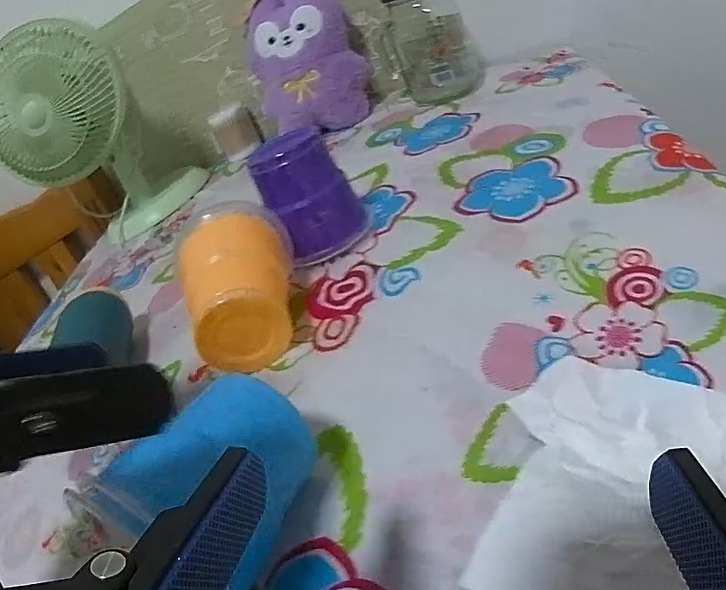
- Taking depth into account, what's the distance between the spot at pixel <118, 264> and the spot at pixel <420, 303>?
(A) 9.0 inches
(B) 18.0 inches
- (B) 18.0 inches
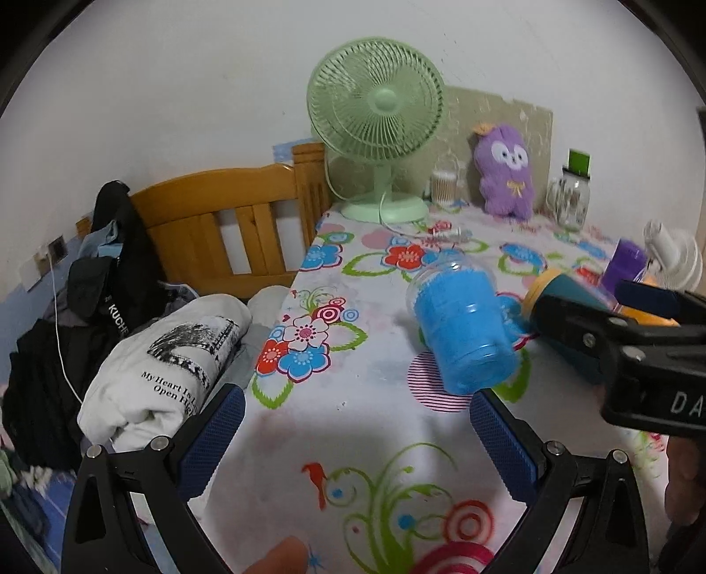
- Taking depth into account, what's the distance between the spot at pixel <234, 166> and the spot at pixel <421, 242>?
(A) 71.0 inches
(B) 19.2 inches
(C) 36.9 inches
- (B) 19.2 inches
